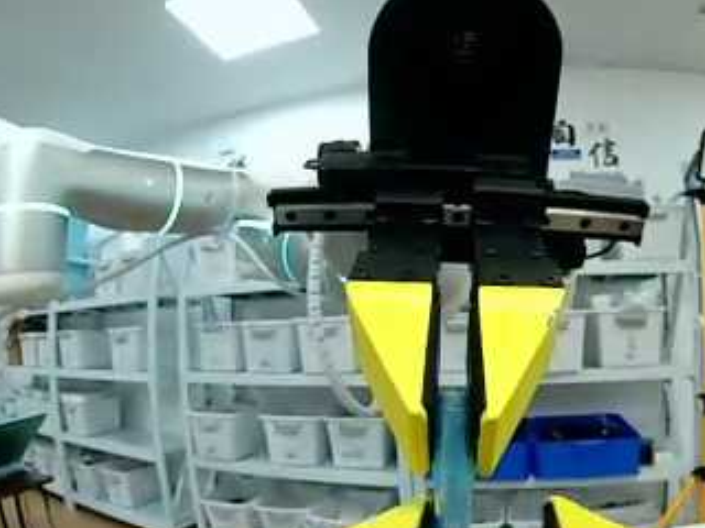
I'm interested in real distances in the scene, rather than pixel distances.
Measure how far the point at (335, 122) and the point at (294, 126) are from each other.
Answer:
The point at (335, 122) and the point at (294, 126) are 0.291 meters apart.
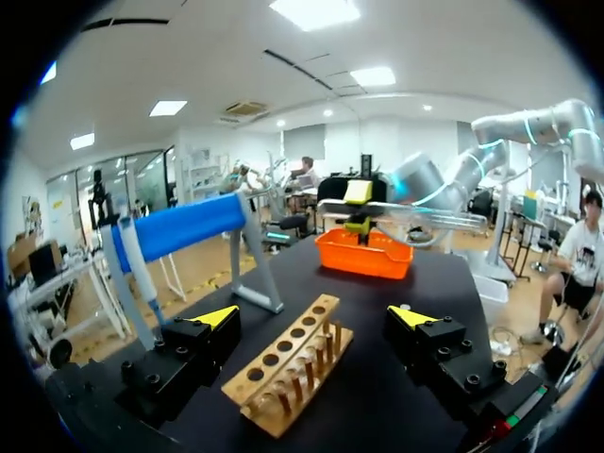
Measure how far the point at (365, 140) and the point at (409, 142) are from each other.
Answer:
The point at (365, 140) and the point at (409, 142) are 1.166 meters apart.
